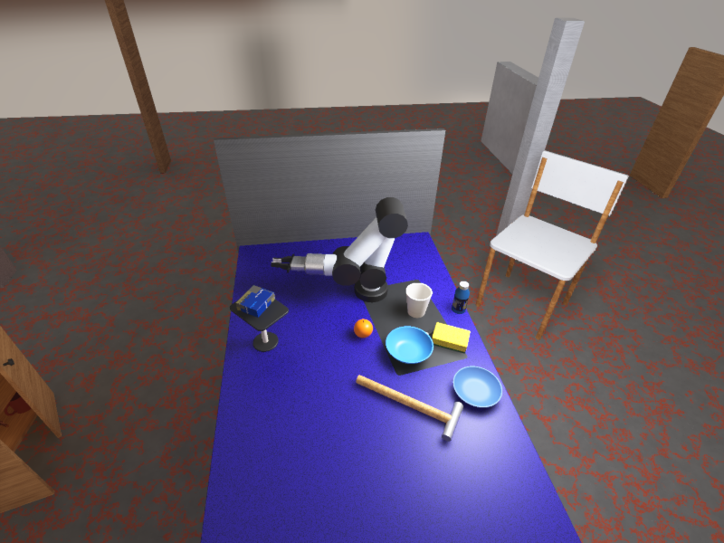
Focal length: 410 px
<question>is the bowl at 477,386 more distant from the lens than the bottle at 461,298
Options: Yes | No</question>
<answer>No</answer>
<question>Can you measure the hammer at 418,405 to the bowl at 477,386?
Options: 0.09 m | 0.92 m | 0.43 m | 0.20 m</question>
<answer>0.20 m</answer>
<question>Do you think the spot at pixel 29,377 or the hammer at 418,405 is closer to the camera?
Options: the spot at pixel 29,377 | the hammer at 418,405</question>
<answer>the hammer at 418,405</answer>
<question>Need the farther of the spot at pixel 595,481 and the spot at pixel 456,414 from the camera.
Options: the spot at pixel 595,481 | the spot at pixel 456,414</question>
<answer>the spot at pixel 595,481</answer>
<question>In terms of distance from the camera, by what margin does the spot at pixel 650,492 exceed the spot at pixel 404,397?
Options: 1.02 m | 2.09 m | 0.50 m</question>
<answer>0.50 m</answer>
<question>How far back from the lens is the spot at pixel 476,372?
Options: 2.32 m | 1.24 m | 4.33 m | 8.09 m</question>
<answer>1.24 m</answer>
<question>What's the distance between the spot at pixel 595,481 and the bottle at 461,298?
Options: 1.85 m | 1.03 m</question>
<answer>1.03 m</answer>
<question>If I'm looking through this camera, how far away is the spot at pixel 425,371?
Options: 1.26 m | 5.38 m | 2.60 m</question>
<answer>1.26 m</answer>
